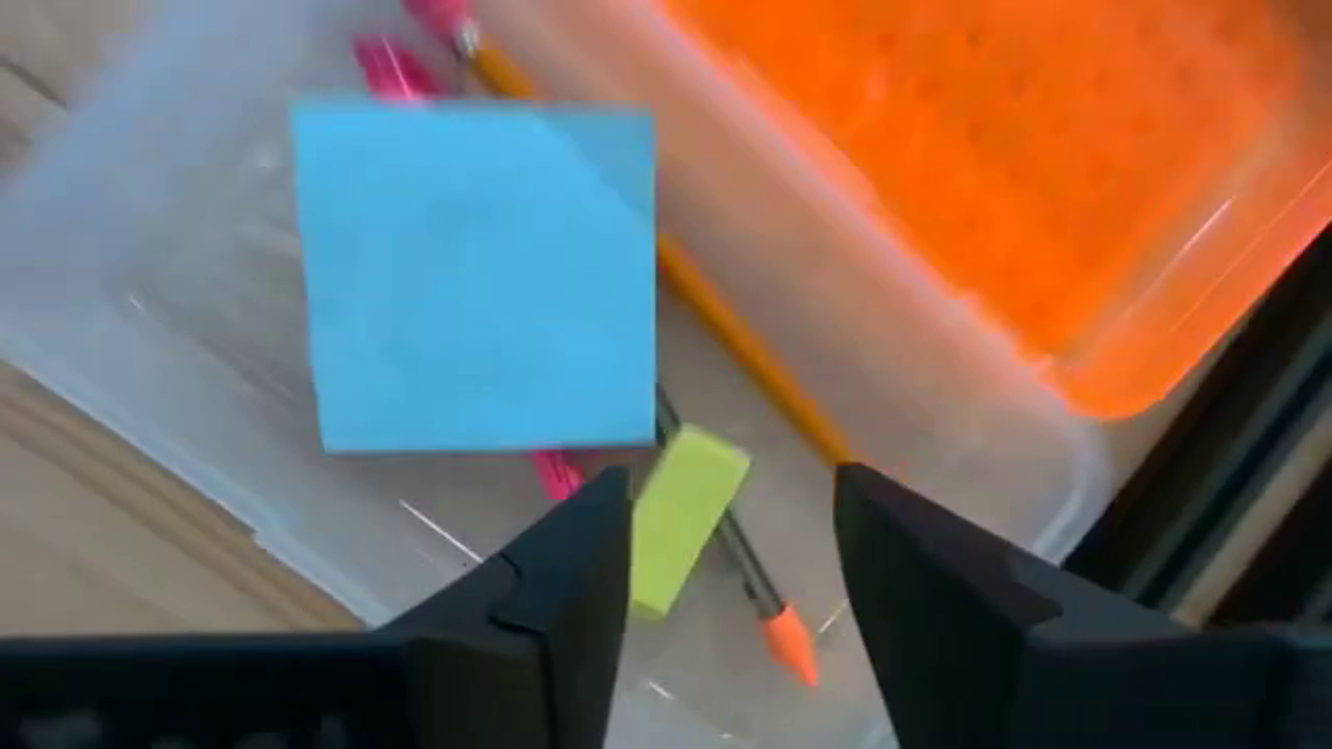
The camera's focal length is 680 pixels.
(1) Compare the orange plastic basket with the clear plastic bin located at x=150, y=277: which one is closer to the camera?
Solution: The clear plastic bin sits closer.
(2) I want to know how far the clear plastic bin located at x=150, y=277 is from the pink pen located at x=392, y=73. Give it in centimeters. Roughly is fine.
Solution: Looks like 8 centimeters.
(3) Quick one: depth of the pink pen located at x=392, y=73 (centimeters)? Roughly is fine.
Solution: About 16 centimeters from the camera.
